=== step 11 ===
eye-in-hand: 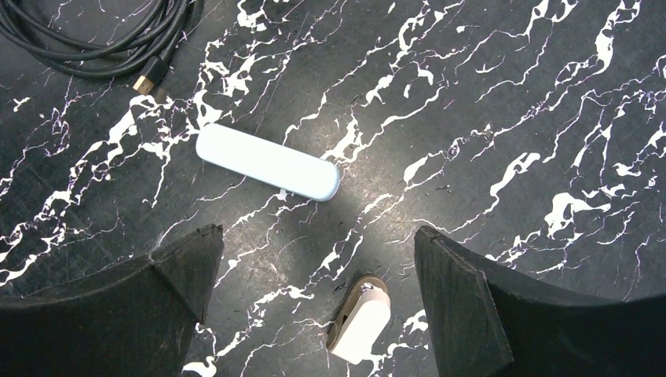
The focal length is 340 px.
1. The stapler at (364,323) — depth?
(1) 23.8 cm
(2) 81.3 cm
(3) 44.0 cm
(1)
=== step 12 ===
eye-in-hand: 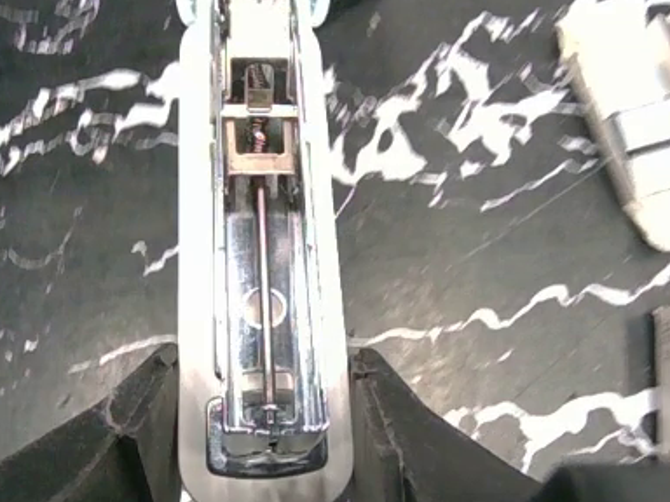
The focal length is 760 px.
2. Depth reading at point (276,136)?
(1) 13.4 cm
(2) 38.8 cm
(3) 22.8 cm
(1)
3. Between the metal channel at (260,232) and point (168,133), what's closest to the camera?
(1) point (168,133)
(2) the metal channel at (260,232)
(2)
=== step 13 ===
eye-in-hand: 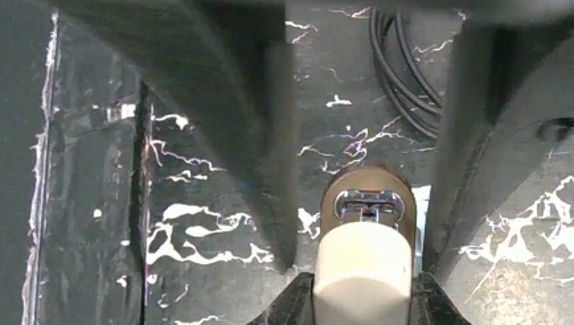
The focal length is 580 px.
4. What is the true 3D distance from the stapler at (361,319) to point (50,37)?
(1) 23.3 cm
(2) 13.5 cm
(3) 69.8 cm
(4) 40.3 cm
(4)
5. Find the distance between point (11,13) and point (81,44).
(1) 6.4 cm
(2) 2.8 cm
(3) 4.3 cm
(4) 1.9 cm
(1)
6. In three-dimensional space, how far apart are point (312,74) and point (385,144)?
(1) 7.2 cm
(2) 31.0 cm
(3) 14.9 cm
(1)
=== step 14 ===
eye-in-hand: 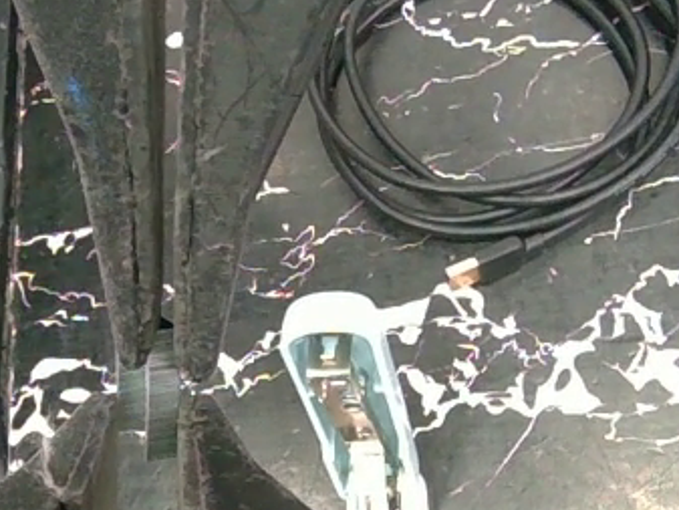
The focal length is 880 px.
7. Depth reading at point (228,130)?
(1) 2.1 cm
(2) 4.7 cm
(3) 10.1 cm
(3)
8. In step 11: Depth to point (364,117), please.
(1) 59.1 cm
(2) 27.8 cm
(2)
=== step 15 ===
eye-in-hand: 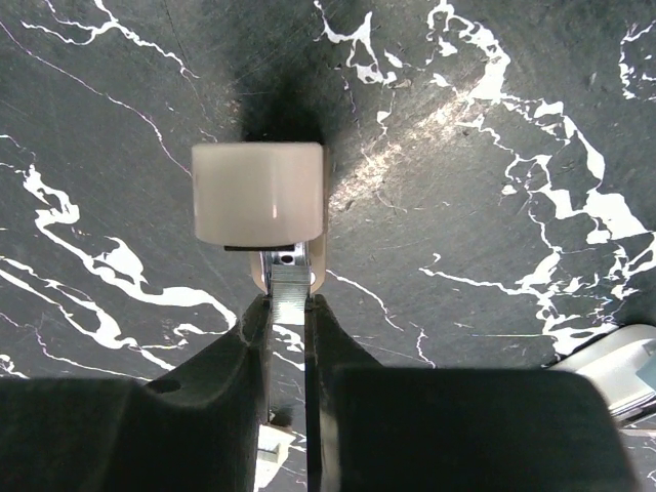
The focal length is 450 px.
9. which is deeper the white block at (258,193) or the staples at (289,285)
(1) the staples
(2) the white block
(1)
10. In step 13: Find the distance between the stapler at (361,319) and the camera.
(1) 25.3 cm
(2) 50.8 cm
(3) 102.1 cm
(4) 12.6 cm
(4)
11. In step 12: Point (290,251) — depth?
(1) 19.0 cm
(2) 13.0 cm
(2)
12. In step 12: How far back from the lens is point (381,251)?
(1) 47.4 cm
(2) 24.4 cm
(2)
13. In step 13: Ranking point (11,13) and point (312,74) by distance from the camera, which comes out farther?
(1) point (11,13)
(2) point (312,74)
(1)
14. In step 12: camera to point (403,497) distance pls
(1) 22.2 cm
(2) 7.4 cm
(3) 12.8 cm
(2)
